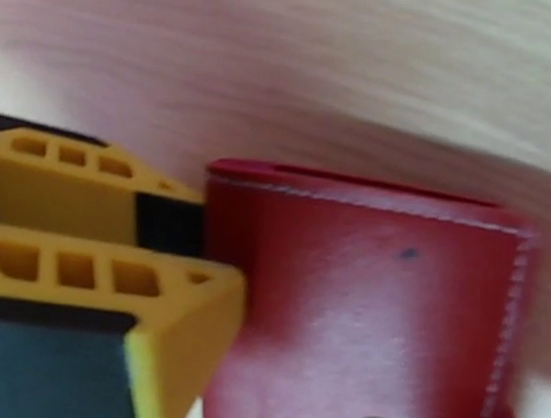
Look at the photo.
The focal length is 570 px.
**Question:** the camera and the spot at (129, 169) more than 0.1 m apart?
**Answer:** Yes.

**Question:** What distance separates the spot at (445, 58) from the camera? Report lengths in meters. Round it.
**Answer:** 0.11

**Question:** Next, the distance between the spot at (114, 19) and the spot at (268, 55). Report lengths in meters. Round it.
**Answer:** 0.06

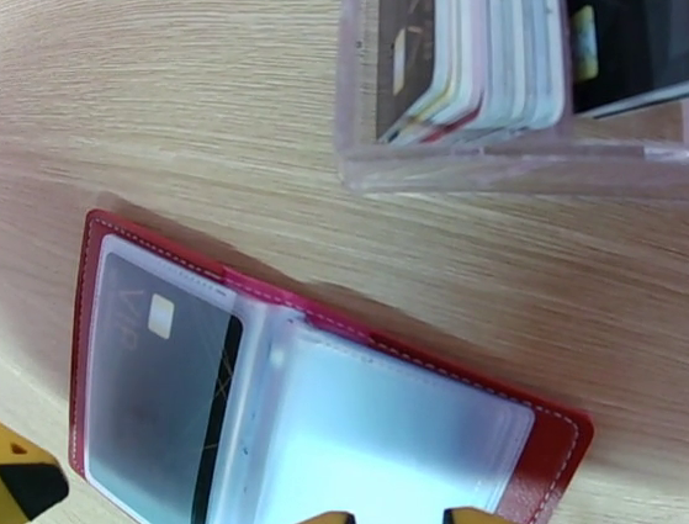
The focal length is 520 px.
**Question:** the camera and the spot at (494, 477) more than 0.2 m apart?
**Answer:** No.

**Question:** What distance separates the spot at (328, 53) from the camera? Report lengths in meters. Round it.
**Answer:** 0.12

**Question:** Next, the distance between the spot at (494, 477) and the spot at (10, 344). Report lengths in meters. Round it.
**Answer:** 0.20

